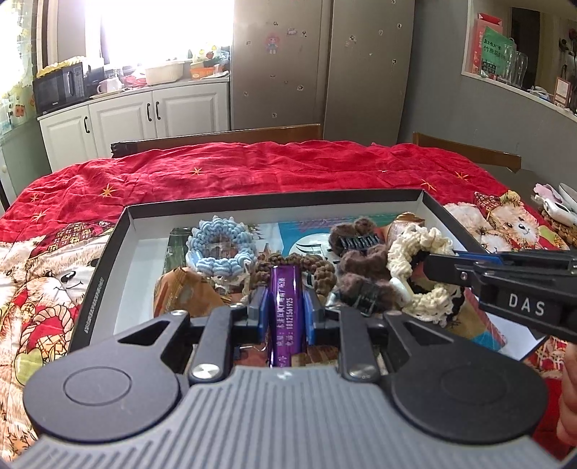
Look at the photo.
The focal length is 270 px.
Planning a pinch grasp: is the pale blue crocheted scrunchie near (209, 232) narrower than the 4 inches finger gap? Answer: Yes
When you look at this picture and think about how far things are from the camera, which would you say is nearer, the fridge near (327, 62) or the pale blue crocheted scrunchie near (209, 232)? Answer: The pale blue crocheted scrunchie
